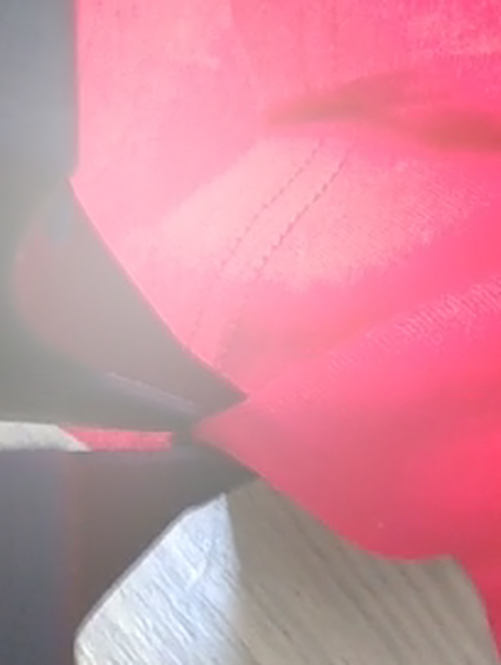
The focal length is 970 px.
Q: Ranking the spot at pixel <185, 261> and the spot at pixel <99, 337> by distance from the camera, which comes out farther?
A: spot at pixel <185, 261>
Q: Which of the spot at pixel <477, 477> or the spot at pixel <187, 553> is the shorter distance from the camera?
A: spot at pixel <477, 477>
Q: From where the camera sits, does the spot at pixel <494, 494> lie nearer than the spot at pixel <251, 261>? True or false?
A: true
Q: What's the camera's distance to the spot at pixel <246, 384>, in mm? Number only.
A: 138
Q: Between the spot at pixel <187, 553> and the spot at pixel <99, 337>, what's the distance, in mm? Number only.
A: 70
